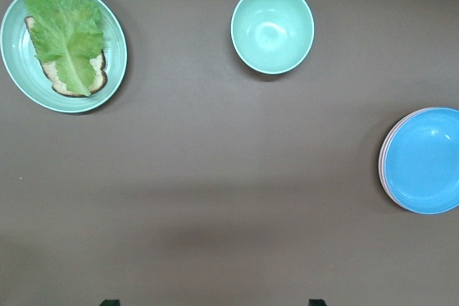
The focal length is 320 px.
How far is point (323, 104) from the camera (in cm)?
58.3
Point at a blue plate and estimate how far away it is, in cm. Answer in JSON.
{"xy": [435, 153], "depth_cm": 60.4}
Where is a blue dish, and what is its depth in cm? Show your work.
Position in the image: (271, 22)
Edges: (231, 29), (313, 29)
Size in pixels = 313 - 231 = 82 px
Physical size: about 13.5 cm
Distance = focal length * physical size / size in pixels = 320 * 13.5 / 82 = 52.7 cm
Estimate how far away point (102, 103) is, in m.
0.559
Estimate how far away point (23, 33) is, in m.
0.525
